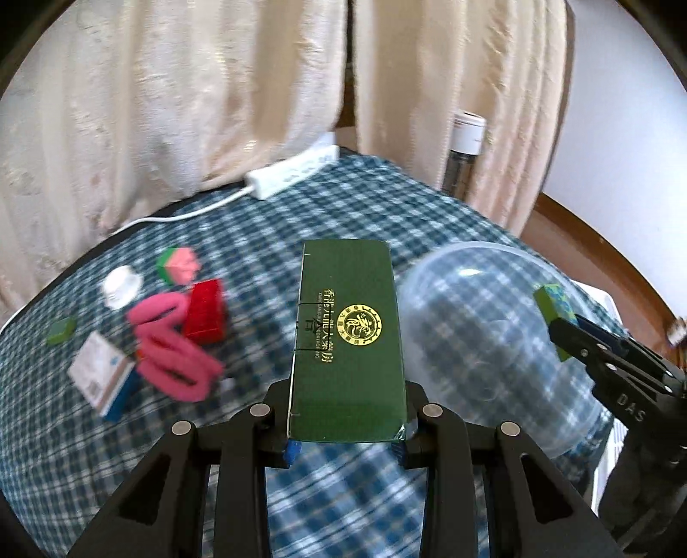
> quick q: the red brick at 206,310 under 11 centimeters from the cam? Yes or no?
No
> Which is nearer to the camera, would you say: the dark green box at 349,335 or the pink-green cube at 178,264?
Looks like the dark green box.
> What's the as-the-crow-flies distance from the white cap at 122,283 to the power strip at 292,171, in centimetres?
Roughly 31.4 centimeters in a straight line.
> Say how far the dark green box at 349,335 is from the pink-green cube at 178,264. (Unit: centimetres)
Straight line: 25.5 centimeters.
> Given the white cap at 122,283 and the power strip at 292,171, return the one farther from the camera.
My answer is the power strip.
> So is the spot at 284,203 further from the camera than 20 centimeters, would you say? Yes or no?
Yes
